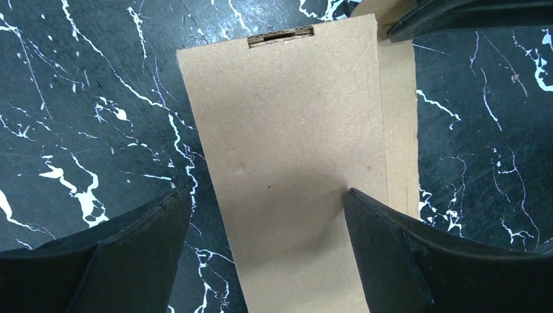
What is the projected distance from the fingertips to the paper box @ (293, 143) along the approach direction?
1.0 cm

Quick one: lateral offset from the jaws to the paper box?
1.3 cm to the right

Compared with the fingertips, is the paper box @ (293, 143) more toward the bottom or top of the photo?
top

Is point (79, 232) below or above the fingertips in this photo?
below

